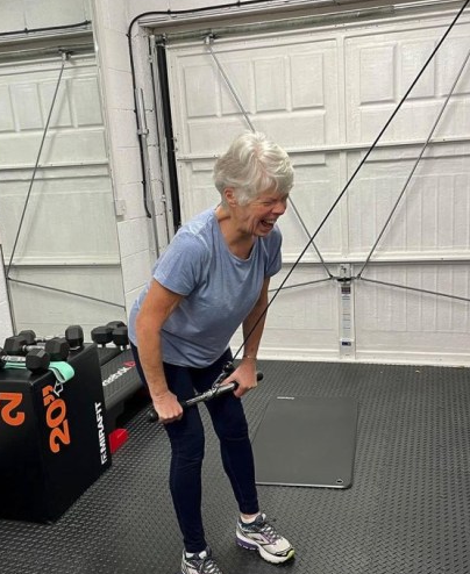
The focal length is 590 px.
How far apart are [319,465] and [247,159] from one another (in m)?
1.55

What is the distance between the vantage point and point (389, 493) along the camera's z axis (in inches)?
93.4

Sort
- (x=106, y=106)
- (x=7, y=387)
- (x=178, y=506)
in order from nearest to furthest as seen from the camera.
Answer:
1. (x=178, y=506)
2. (x=7, y=387)
3. (x=106, y=106)

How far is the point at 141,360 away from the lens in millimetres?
1687

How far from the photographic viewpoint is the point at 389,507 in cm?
228

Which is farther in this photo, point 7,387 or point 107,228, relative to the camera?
point 107,228

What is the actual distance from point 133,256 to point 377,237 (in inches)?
62.2

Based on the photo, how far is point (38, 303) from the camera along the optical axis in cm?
306

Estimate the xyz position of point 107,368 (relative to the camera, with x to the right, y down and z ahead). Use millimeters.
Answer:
(-719, 464, 3359)

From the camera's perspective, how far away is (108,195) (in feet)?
11.9

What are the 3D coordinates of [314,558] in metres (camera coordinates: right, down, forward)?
(0.27, 0.93, 2.02)

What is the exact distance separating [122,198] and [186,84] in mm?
869

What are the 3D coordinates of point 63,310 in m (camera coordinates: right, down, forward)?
(-0.95, 0.13, 3.31)

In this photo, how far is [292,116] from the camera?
3727mm

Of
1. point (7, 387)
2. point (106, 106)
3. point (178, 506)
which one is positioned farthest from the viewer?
point (106, 106)

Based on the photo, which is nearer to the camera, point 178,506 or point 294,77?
point 178,506

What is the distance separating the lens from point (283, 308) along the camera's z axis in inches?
159

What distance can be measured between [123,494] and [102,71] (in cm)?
240

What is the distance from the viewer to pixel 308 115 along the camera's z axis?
3700mm

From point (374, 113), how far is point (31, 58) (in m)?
1.94

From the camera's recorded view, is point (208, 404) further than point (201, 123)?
No

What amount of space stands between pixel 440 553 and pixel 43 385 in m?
1.55

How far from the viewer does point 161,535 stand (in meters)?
2.21
